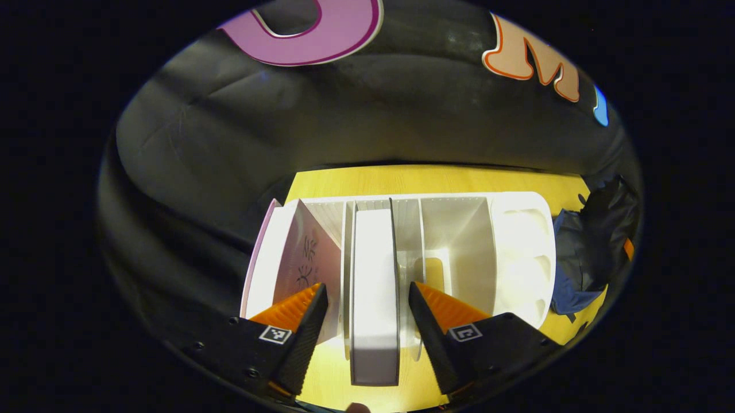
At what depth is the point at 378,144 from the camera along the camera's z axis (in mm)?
395

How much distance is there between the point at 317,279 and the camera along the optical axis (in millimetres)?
173

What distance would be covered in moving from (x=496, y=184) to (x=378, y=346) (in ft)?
1.728

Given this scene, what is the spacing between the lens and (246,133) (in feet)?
1.073

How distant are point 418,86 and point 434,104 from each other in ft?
0.167

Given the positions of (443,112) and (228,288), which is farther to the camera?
(228,288)

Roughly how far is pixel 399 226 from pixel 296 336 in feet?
0.693

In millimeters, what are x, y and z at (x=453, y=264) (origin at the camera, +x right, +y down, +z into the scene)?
(160, 114, 304)

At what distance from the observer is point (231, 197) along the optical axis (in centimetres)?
41.2

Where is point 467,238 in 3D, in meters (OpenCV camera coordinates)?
(0.154, 0.050, 0.250)

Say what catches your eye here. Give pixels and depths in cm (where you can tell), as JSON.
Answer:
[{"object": "yellow table", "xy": [367, 180], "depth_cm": 47.6}, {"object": "dark blue schoolbag", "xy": [580, 253]}, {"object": "thick white book", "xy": [374, 292]}, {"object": "white bookshelf", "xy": [402, 253], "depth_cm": 33.6}]

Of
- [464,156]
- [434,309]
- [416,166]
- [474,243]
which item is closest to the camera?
[434,309]

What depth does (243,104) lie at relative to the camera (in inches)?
9.81

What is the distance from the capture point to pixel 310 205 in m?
0.219

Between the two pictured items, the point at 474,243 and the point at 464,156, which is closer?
the point at 474,243

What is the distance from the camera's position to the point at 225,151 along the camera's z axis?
32.9 centimetres

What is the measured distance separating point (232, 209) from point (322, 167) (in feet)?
1.003

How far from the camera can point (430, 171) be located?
47.1 cm
